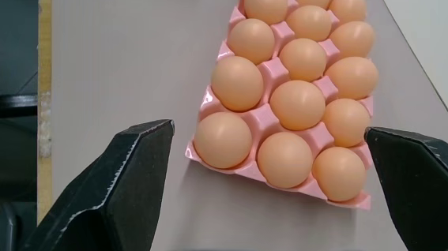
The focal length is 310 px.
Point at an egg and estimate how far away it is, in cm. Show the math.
Pixel: (285, 156)
Edge pixels: (272, 135), (297, 185)
Apparent size = √((297 − 272)² + (185 − 135)²) = 56 px
Real size ≈ 3.8 cm
Distance from the camera = focal length × real size ÷ apparent size = 310 × 3.8 ÷ 56 = 21.0 cm
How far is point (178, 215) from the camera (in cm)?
20.9
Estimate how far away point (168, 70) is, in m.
0.267
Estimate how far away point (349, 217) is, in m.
0.243
